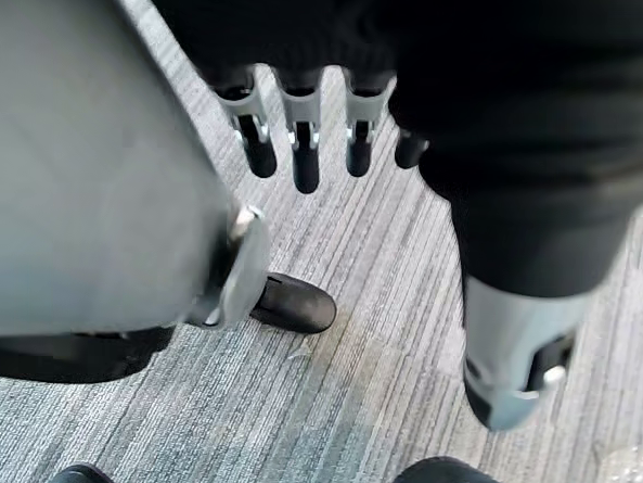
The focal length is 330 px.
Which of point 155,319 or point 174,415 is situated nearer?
point 155,319

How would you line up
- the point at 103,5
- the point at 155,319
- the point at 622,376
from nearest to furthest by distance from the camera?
the point at 103,5 < the point at 155,319 < the point at 622,376

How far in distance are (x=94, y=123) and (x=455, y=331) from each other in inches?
18.48

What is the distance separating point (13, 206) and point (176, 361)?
39.5 centimetres

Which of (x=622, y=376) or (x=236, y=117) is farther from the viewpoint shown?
(x=622, y=376)

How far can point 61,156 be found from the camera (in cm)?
7.1

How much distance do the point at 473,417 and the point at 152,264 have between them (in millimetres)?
460

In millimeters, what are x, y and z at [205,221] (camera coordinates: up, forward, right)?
(8, 132, -46)

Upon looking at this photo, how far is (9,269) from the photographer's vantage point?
0.073 m

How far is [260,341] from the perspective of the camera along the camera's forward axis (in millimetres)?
425

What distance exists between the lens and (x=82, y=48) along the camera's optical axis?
6.6cm

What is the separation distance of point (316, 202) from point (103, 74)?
41.4cm

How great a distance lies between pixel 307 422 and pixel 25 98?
42.5cm

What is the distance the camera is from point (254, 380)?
16.24 inches

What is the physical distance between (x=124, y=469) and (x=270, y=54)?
1.560ft

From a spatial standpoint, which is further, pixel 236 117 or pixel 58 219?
pixel 236 117

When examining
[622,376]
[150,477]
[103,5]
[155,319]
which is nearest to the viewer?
[103,5]

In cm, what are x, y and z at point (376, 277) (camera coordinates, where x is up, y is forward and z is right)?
(-5.1, 46.0, 7.9)

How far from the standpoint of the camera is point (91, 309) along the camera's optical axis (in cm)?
9.9

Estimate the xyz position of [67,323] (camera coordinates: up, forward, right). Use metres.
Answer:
(-0.024, 0.098, -0.072)

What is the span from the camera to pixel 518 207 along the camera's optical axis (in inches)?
1.84

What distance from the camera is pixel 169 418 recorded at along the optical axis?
1.296 ft

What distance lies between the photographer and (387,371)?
0.426 metres
